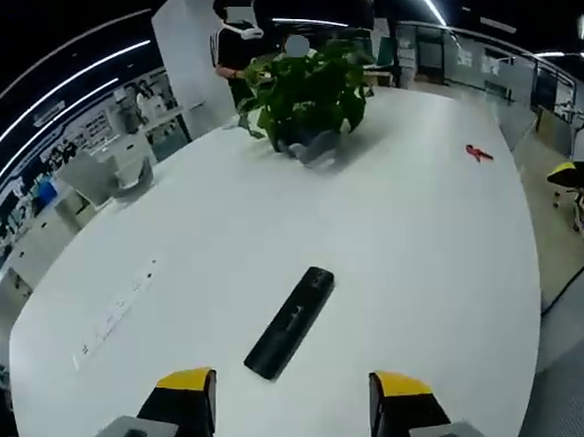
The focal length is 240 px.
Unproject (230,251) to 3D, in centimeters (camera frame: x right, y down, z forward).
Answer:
(-10.0, 5.2, 37.5)

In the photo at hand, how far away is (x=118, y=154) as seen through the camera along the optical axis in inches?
68.32

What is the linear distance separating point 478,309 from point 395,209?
21.5cm

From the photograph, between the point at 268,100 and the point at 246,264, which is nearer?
the point at 246,264

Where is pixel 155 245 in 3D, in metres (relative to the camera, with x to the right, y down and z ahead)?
(-0.280, 0.047, 0.432)

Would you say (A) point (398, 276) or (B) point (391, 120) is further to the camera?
(B) point (391, 120)

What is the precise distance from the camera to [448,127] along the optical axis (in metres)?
0.662

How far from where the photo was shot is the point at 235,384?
8.23 inches

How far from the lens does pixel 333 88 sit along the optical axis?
1.635 feet

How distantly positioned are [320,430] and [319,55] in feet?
2.252

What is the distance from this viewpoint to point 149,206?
0.579 meters

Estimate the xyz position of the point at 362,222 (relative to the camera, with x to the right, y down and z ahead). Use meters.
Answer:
(0.112, 0.006, 0.368)

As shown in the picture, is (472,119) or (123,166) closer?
(472,119)

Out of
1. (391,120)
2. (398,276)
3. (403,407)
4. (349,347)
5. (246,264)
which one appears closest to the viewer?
(403,407)

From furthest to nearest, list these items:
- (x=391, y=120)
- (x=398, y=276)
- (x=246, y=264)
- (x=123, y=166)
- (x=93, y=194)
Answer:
(x=123, y=166)
(x=93, y=194)
(x=391, y=120)
(x=246, y=264)
(x=398, y=276)

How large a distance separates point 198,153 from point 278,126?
0.395m

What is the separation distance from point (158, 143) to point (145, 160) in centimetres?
190.0

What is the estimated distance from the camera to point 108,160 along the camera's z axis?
1.676 metres

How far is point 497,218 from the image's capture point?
12.55 inches

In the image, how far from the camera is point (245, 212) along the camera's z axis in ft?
1.463

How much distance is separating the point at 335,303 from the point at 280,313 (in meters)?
0.067

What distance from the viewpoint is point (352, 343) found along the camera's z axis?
8.93 inches

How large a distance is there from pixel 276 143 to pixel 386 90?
1.030 meters
